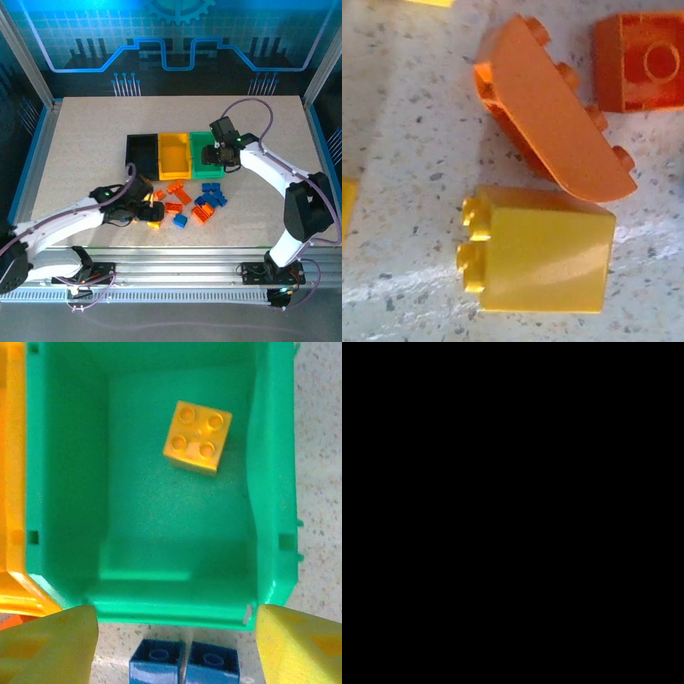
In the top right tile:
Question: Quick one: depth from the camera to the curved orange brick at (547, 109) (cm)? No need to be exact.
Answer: 13 cm

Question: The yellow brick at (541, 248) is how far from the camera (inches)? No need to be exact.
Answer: 5 in

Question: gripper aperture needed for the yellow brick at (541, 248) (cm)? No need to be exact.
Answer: 5 cm

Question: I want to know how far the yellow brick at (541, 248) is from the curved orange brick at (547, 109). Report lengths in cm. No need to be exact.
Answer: 4 cm

